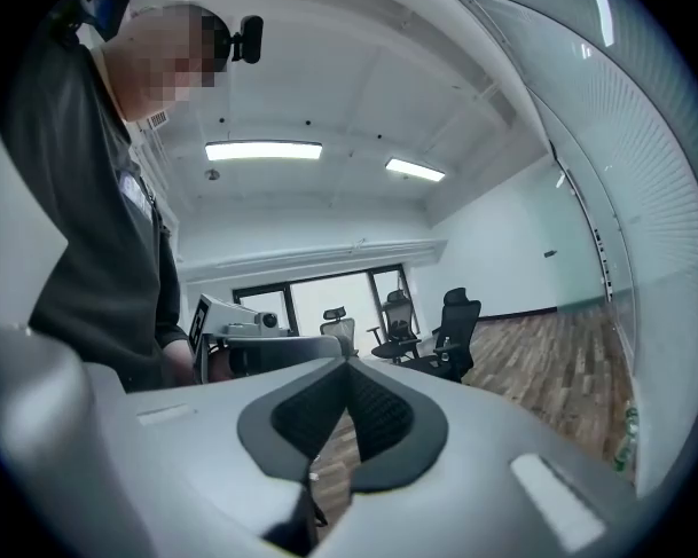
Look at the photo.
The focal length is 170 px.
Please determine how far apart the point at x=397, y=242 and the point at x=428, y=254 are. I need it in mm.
1574 mm.
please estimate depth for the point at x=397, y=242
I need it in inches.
143.0 in.
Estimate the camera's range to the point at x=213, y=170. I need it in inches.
83.9 in.
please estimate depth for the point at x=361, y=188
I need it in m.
3.662 m.
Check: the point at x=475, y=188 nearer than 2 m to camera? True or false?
False.
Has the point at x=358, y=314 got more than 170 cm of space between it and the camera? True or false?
True.
